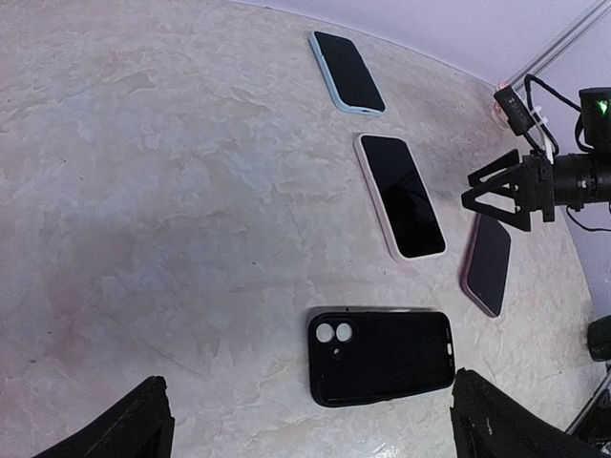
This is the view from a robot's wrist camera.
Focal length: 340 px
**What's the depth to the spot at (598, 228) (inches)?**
The depth is 21.5in.

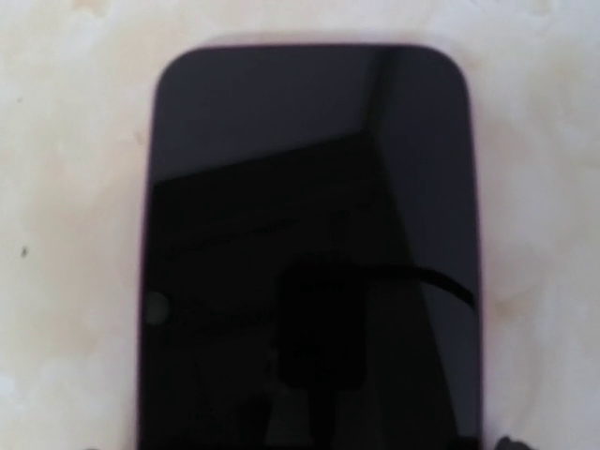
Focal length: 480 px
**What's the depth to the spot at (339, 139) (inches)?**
The depth is 4.0in.

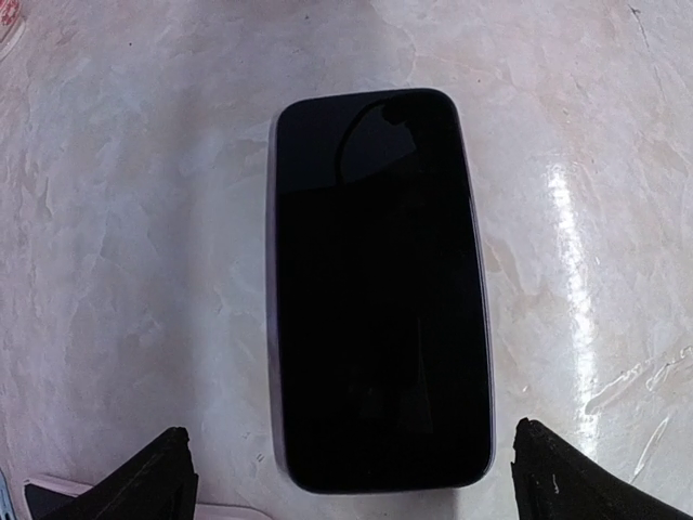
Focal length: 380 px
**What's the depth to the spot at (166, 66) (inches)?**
The depth is 6.6in.

